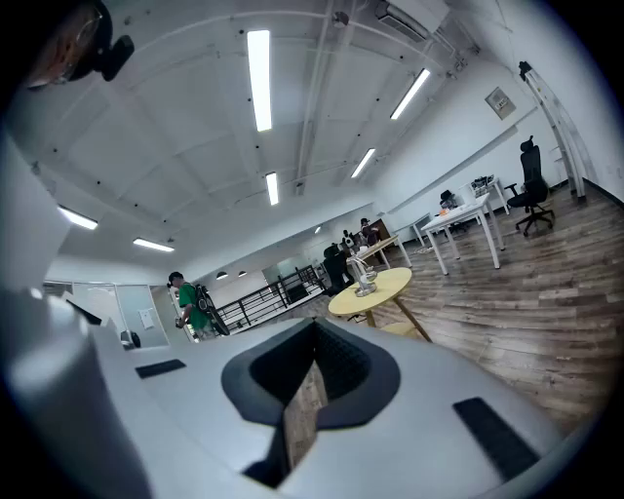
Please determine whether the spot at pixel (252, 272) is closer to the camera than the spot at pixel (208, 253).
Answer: Nope.
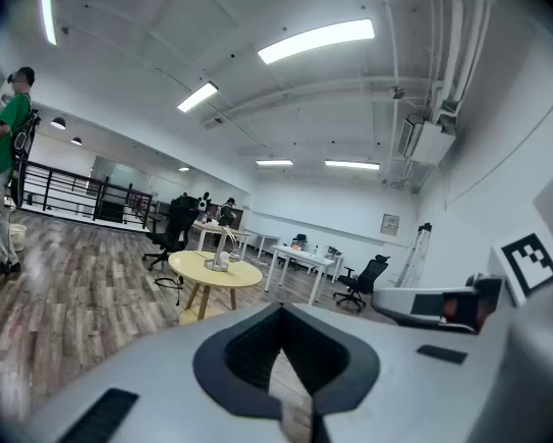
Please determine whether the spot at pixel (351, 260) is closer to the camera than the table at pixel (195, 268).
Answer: Nope.
